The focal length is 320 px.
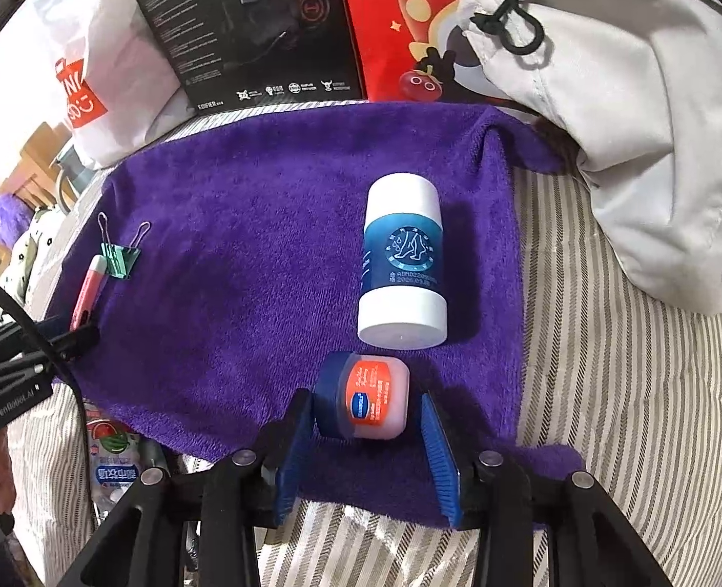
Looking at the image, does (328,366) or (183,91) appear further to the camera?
(183,91)

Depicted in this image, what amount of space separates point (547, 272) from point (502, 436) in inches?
3.92

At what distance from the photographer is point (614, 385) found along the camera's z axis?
0.373ft

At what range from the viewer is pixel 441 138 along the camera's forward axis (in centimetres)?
17.5

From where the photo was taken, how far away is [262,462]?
2.82 inches

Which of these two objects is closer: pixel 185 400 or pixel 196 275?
pixel 185 400

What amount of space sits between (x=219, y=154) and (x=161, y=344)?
151 millimetres

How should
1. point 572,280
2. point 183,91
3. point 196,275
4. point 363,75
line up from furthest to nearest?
point 183,91
point 363,75
point 196,275
point 572,280

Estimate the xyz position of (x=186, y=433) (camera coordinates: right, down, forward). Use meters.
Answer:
(-0.073, 0.056, 0.106)

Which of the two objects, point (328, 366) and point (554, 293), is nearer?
point (328, 366)

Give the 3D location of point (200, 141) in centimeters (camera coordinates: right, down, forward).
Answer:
(-13.0, -12.5, 21.1)

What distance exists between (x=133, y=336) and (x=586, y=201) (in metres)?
0.314

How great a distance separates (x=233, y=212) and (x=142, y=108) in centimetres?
23.9

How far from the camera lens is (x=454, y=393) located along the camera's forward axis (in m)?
0.124

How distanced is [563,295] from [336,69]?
24.8 cm

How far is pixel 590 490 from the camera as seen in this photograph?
0.167ft

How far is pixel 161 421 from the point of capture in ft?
0.357

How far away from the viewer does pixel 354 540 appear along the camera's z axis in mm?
106

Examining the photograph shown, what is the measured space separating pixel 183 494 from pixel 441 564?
10.8cm

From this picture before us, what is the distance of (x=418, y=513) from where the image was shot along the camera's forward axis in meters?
0.101

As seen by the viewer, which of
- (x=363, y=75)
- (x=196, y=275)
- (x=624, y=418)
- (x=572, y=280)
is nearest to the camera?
(x=624, y=418)

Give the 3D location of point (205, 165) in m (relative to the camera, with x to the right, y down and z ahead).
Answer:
(-0.128, -0.107, 0.222)

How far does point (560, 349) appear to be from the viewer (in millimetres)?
129
